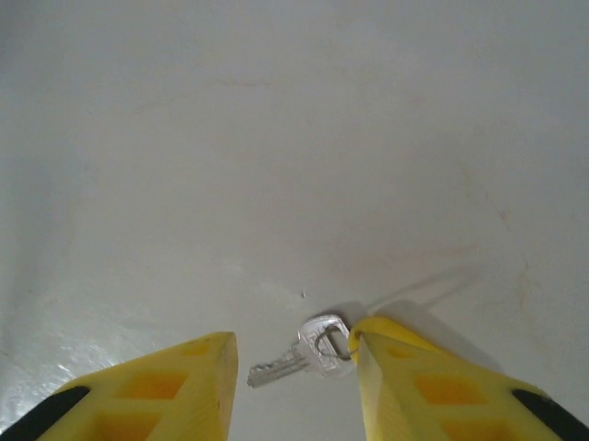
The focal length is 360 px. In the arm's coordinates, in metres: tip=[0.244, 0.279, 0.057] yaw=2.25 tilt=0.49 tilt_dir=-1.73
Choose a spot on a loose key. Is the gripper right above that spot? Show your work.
Loose key: at (304, 355)
Spot straight below the gripper: (336, 298)
Gap right in the picture: about -0.014 m
Gap up in the picture: about -0.025 m
Picture right, in the arm's axes = (cos(yaw), sin(yaw)) = (cos(2.25), sin(2.25)) = (-0.628, 0.778)
Picture up, in the arm's axes = (-sin(yaw), cos(yaw)) = (-0.778, -0.628)
Move = gap right * picture right + gap up * picture up = -0.014 * (-0.628, 0.778) + (-0.025) * (-0.778, -0.628) = (0.028, 0.005) m
Goal = tip + move = (0.244, 0.279) + (0.028, 0.005) = (0.272, 0.284) m
Distance to move = sqrt(0.028^2 + 0.005^2) = 0.028 m
Lined up (within 0.02 m)? 0.028 >= 0.02, so no
